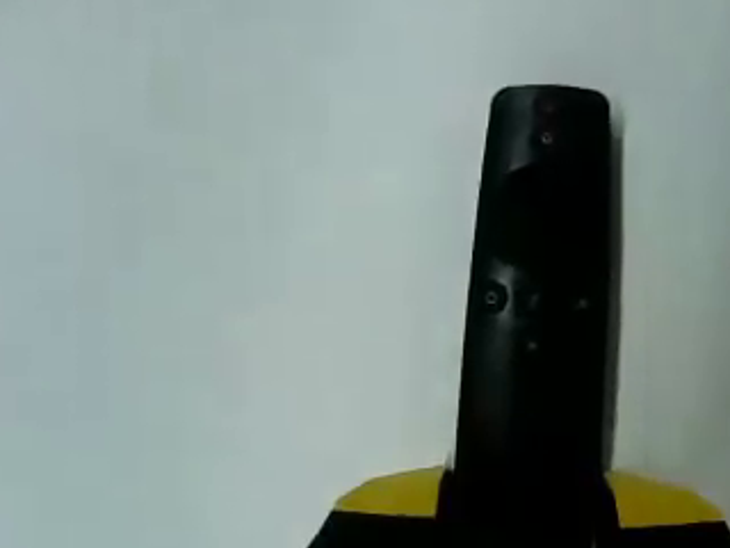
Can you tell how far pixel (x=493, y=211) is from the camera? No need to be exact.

12 centimeters

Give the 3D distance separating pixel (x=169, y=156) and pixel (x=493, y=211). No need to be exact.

16 centimeters

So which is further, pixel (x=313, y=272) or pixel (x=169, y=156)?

Pixel (x=169, y=156)

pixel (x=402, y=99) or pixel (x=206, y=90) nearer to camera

Pixel (x=402, y=99)

